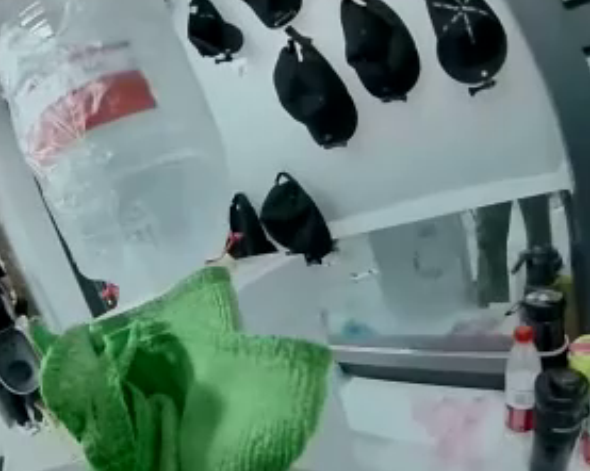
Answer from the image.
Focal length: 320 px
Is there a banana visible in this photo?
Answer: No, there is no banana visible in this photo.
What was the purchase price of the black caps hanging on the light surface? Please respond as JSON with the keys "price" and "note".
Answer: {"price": null, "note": "The price cannot be determined from the photo."}
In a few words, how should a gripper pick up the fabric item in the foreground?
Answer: Pinch a raised fold gently.
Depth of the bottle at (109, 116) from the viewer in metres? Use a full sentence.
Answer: In this image, the depth of the bottle at (109, 116) is roughly 0.309 m.
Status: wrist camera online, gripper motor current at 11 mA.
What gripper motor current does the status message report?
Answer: The status message reports a gripper motor current of 11 mA.
